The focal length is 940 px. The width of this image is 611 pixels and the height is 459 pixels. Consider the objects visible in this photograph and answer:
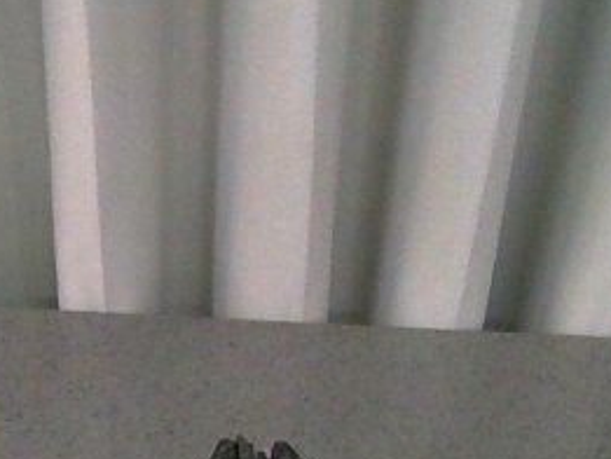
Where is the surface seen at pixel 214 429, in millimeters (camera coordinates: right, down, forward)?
(-52, 113, 521)

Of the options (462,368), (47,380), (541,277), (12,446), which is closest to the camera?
(12,446)

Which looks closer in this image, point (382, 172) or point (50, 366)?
point (50, 366)

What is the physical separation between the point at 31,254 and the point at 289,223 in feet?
0.61

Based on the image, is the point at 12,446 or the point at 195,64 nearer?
the point at 12,446

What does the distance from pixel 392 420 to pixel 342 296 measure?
0.424ft

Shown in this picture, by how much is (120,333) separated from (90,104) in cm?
15.2

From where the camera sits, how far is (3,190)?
2.001 feet

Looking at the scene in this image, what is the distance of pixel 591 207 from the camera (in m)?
0.61

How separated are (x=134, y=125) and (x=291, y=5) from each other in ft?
0.40

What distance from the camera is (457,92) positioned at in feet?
1.84

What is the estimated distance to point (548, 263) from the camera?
0.64m

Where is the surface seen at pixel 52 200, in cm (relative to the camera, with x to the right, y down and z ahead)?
(-17.2, -2.0, 61.7)

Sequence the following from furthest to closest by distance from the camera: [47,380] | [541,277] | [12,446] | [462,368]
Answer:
[541,277] → [462,368] → [47,380] → [12,446]

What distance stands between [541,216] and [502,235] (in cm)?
2.9

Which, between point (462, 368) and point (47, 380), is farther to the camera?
point (462, 368)

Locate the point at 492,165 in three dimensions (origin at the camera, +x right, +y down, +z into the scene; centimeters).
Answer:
(10.8, -3.8, 57.8)

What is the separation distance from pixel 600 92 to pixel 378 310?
19.7 cm

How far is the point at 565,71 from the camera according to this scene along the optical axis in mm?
596

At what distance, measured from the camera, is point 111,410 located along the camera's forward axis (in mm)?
527

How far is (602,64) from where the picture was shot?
57.7 cm

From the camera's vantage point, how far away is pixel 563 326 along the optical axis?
650 millimetres

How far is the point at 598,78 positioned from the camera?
0.58m
